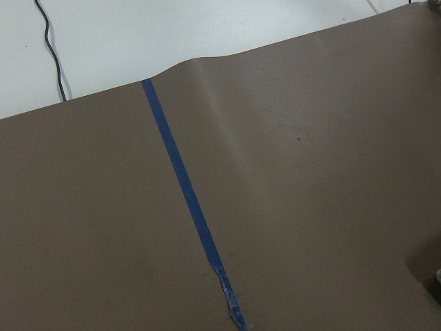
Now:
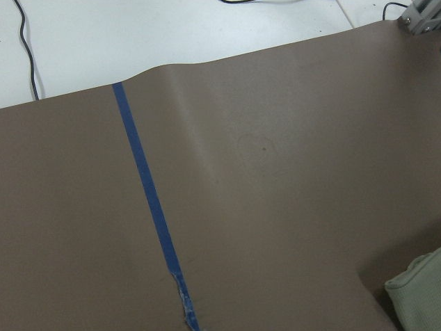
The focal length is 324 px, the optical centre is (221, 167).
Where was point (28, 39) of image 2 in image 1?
[53, 44]
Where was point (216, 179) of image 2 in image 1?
[252, 171]
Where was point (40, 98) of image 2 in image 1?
[68, 99]
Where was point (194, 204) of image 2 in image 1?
[231, 197]
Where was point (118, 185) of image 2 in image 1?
[154, 181]
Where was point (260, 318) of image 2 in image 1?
[306, 312]
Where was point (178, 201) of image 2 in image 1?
[215, 195]
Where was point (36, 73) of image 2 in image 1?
[62, 75]
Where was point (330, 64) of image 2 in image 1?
[360, 49]
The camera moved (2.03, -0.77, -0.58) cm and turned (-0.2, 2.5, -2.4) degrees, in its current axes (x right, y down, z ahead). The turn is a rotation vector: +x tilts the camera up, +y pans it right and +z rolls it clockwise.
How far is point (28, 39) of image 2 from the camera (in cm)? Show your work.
In image 1: (53, 44)
Lens distortion: small
Without the rotation = (53, 44) rotated by (0.2, -2.5, 2.4) degrees = (40, 32)
Shift in x = 40 − 28 = 12 px
Pixels from centre = 40 − 221 = -181 px
Depth = (focal length × move right − pixels from centre × move ahead) ÷ shift = (324 × 2.03 − (-181) × (-0.58)) ÷ 12 = (657.72 − 104.98) ÷ 12 = 552.74 ÷ 12 = 46.1 cm
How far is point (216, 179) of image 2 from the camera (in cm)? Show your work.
In image 1: (252, 171)
Lens distortion: small
Without the rotation = (252, 171) rotated by (0.2, -2.5, 2.4) degrees = (238, 171)
Shift in x = 238 − 216 = 22 px
Pixels from centre = 238 − 221 = 17 px
Depth = (focal length × move right − pixels from centre × move ahead) ÷ shift = (324 × 2.03 − 17 × (-0.58)) ÷ 22 = (657.72 − (-9.86)) ÷ 22 = 667.58 ÷ 22 = 30.3 cm
